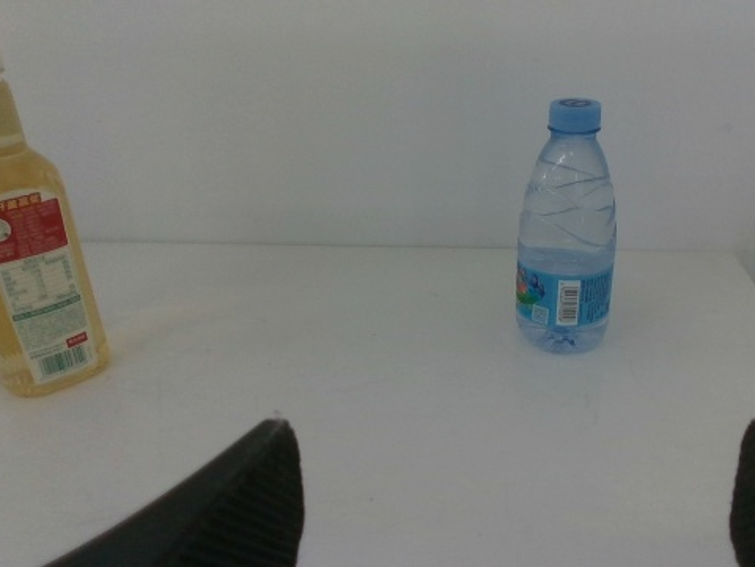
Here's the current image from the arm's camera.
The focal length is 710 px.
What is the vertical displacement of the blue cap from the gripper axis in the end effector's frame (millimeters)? Up: 23 millimetres
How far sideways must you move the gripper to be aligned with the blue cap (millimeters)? Right: 48 millimetres
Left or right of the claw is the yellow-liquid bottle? Left
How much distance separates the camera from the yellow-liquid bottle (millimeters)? Approx. 418 millimetres
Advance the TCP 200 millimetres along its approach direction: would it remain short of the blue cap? Yes
